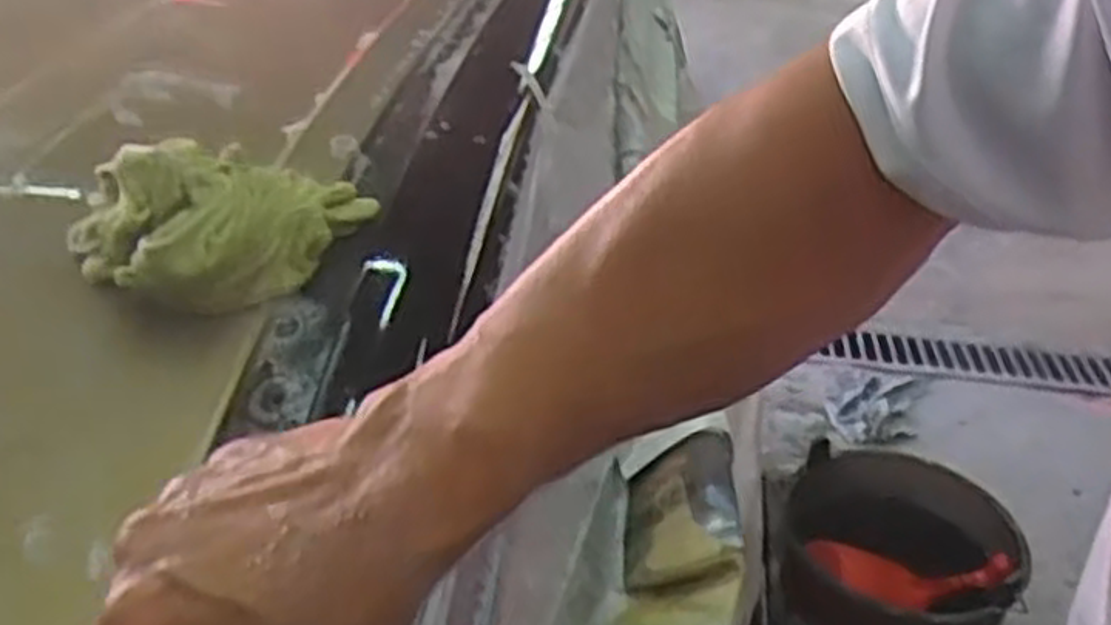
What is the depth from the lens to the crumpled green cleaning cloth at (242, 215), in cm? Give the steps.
Edges: (67, 245), (378, 204)
Real size parallel to the image plane ≈ 16.1 cm
Size in the image = √((378 - 67)² + (245 - 204)²) = 314 px
Focal length ≈ 1090 px
Distance from the camera = focal length × real size / size in the image = 1090 × 16.1 / 314 = 55.9 cm
